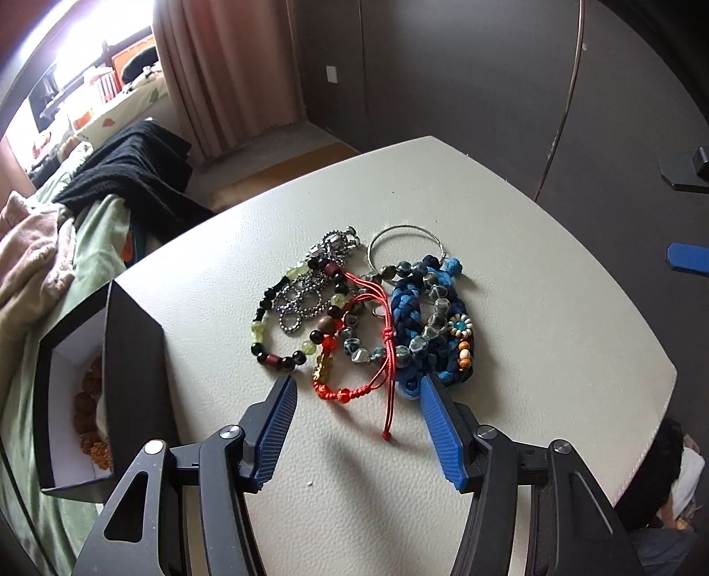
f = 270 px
Measured from the camera, the farther of the black box @ (133,368) and the white table @ (510,248) is the white table.
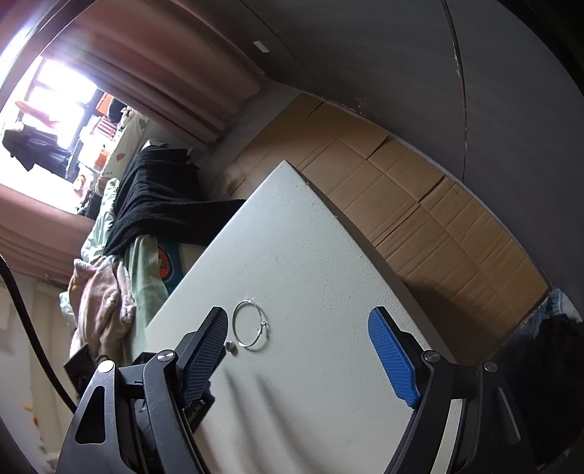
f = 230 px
Measured from the camera, the farther of point (295,197) and point (242,171) is point (242,171).
